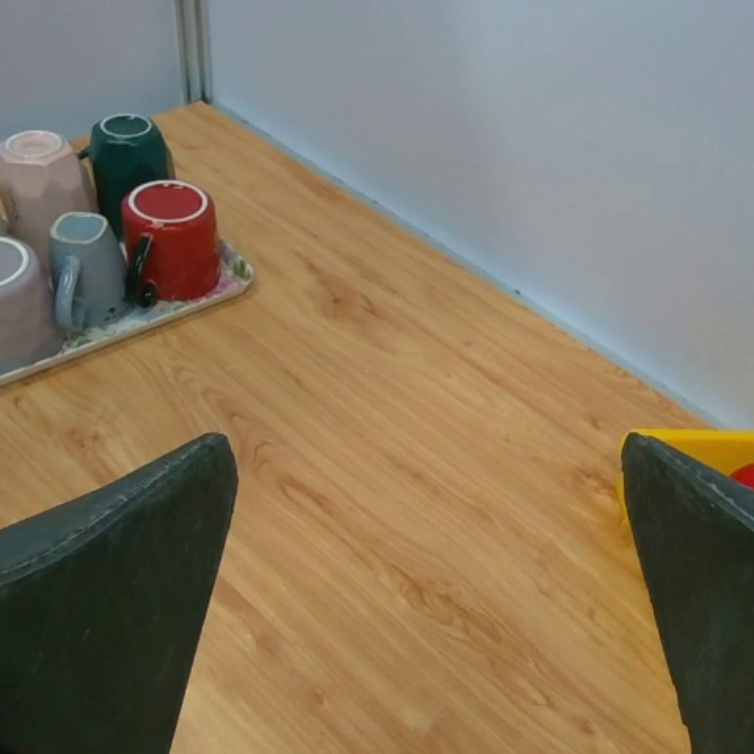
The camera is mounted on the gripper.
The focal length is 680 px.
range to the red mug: 62 cm
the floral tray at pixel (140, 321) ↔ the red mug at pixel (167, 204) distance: 11 cm
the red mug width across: 8 cm
